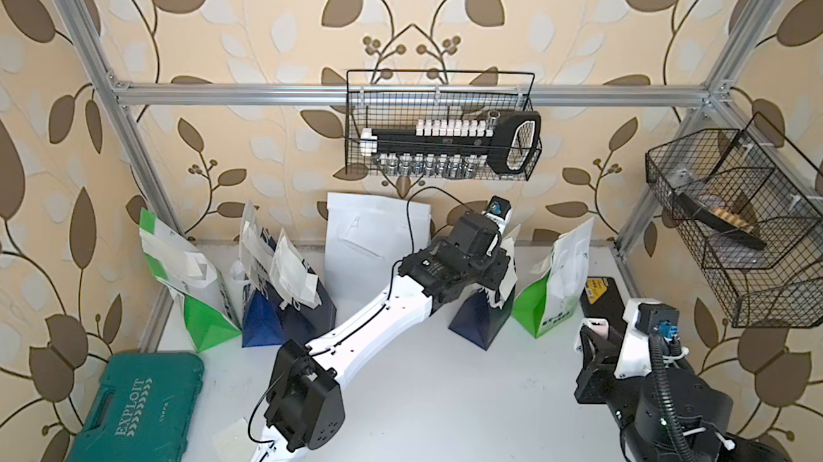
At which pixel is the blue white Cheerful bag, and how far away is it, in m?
(263, 323), 1.008 m
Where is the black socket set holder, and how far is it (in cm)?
(507, 141), 84.7 cm
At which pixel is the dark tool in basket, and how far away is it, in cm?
(713, 210), 76.1 cm
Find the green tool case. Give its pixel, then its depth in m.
(139, 423), 0.872 m
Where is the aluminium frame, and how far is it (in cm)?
(708, 101), 92.6 cm
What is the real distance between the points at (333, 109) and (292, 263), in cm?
34.2
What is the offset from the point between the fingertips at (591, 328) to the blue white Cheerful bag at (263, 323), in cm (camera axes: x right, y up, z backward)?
-53.0, -2.2, -38.5
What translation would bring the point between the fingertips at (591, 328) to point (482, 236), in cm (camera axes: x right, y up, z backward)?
-13.5, 12.9, -4.8
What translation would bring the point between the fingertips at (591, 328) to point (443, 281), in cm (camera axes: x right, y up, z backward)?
-19.6, 6.3, -1.6
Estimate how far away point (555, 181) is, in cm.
110.2
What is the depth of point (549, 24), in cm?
84.7
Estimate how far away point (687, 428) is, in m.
0.411
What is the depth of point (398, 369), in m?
0.959
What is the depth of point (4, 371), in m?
0.694
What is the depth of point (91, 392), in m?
0.910
